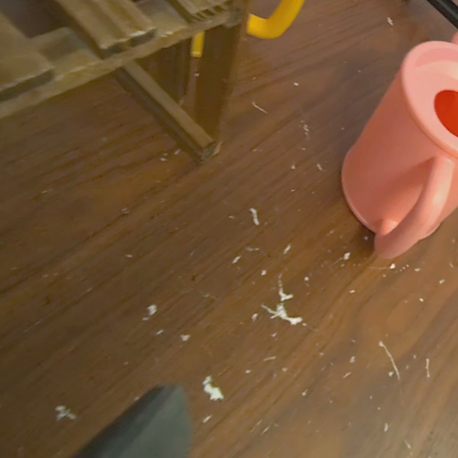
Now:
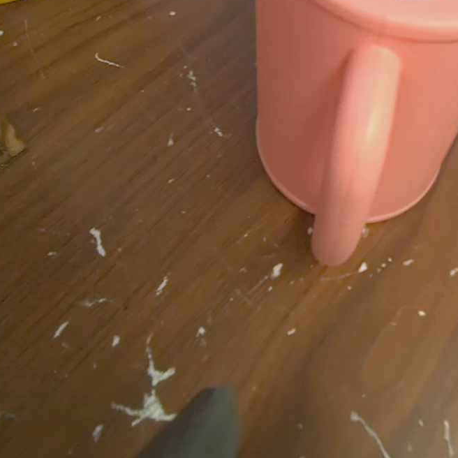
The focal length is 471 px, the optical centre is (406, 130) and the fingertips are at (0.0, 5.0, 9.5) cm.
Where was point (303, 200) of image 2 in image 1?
[367, 220]
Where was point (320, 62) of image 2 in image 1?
[413, 156]
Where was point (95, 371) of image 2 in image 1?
[254, 286]
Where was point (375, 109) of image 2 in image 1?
[441, 189]
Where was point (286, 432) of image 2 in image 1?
[346, 342]
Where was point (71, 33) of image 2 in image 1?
[240, 85]
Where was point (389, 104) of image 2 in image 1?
[448, 188]
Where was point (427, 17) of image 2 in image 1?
out of view
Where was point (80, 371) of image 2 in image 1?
[246, 284]
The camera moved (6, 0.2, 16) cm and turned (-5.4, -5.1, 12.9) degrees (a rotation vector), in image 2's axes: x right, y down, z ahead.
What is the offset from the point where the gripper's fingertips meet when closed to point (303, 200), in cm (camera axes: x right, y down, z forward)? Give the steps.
Match in image 1: (367, 220)
Lens distortion: small
Without the rotation = (367, 220) rotated by (5.4, 5.1, -12.9) degrees = (425, 177)
Parallax in x = 425 − 303 = 122 px
Pixels from centre = 425 − 406 = 19 px
Depth = (focal length × move right − pixels from centre × move ahead) / parallax = (471 × 6 − 19 × 16) / 122 = (2826 − 304) / 122 = 2522 / 122 = 20.7 cm
Right of the camera ≈ -4.5 cm
Down from the camera ≈ 2.8 cm
Offset = (right, down, depth) − fingertips = (-4.5, 2.8, 20.7) − (0.0, 5.0, 9.5) = (-4.5, -2.2, 11.2) cm
Is that point where the fingertips would close? no
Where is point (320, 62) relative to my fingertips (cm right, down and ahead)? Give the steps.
Match in image 1: (413, 156)
Lens distortion: small
Without the rotation = (413, 156) rotated by (5.4, 5.1, -12.9) degrees = (455, 105)
Parallax in x = 455 − 320 = 135 px
Pixels from centre = 455 − 406 = 49 px
Depth = (focal length × move right − pixels from centre × move ahead) / parallax = (471 × 6 − 49 × 16) / 135 = (2826 − 784) / 135 = 2042 / 135 = 15.1 cm
Right of the camera = (x − centre x) × depth / focal length = (320 − 406) × 15.1 / 471 = -2.8 cm
Down from the camera = (y − centre y) × depth / focal length = (62 − 130) × 15.1 / 471 = -2.2 cm
Offset = (right, down, depth) − fingertips = (-2.8, -2.2, 15.1) − (0.0, 5.0, 9.5) = (-2.8, -7.2, 5.6) cm
Is that point where the fingertips would close? no
